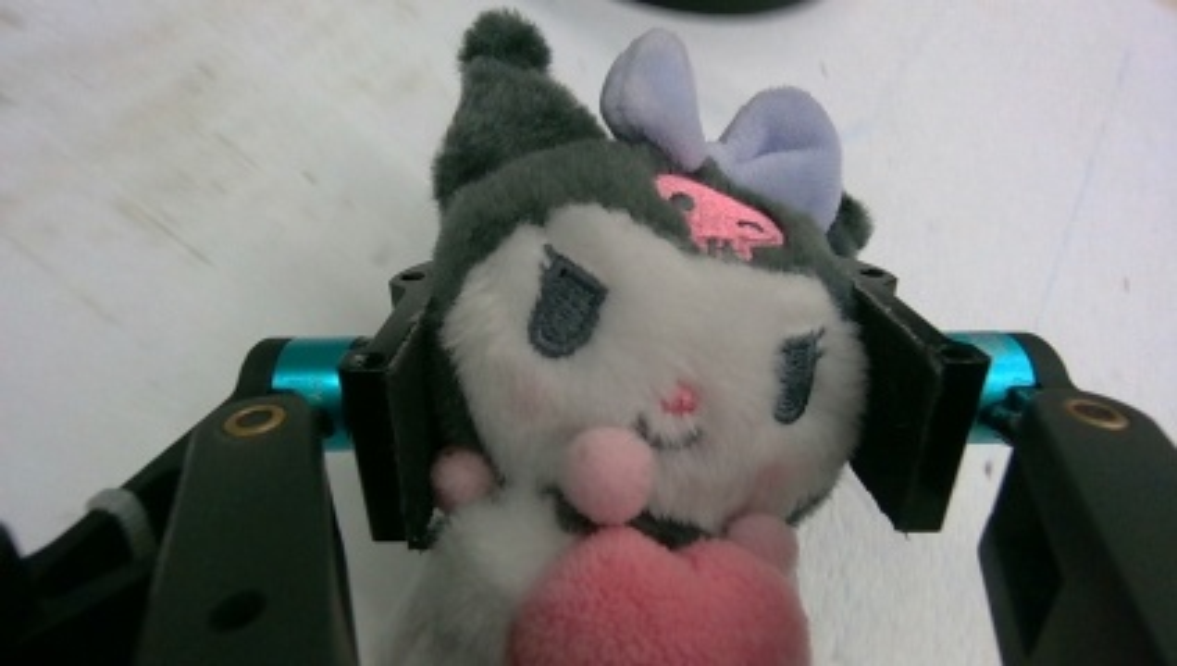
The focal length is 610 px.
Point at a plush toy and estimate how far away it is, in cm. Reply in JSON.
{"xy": [648, 381], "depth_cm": 7.5}
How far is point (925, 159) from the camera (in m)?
0.196
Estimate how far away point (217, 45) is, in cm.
17.4
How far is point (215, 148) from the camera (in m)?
0.158
